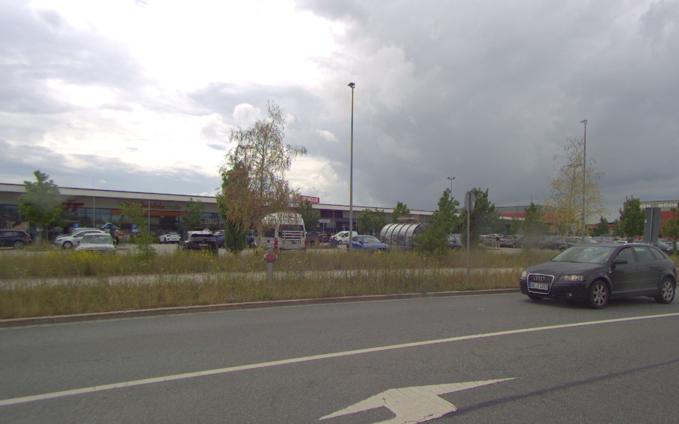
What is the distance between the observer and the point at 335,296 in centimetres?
911

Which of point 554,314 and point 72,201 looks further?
point 72,201

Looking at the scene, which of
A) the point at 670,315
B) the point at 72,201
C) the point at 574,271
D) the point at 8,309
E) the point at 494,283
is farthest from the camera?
the point at 72,201

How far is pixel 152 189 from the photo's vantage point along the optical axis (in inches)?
2161

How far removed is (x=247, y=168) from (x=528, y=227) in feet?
72.5

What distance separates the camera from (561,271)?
31.0ft

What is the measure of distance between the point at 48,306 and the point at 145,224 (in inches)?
264

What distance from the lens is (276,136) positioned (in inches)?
669

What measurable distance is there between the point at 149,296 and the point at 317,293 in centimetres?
355

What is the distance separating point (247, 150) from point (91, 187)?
4371 cm

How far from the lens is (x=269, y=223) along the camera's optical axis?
1634 cm

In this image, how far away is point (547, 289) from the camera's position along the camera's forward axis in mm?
9638

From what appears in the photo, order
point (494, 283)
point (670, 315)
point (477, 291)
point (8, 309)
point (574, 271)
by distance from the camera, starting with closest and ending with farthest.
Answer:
point (8, 309) < point (670, 315) < point (574, 271) < point (477, 291) < point (494, 283)

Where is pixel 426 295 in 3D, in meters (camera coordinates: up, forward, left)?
(-1.96, 9.86, -2.11)

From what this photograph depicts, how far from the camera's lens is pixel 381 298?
9.23 m

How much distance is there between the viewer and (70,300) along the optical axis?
289 inches

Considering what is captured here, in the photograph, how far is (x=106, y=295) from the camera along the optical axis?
8.00 m

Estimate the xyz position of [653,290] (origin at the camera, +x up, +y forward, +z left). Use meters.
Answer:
(-1.92, 10.22, -7.92)

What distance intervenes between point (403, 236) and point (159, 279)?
25.8 meters

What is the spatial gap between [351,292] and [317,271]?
258 cm

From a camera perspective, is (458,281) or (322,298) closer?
(322,298)

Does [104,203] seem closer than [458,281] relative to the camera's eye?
No

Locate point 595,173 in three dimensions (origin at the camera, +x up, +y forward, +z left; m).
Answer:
(2.10, 23.34, -14.59)
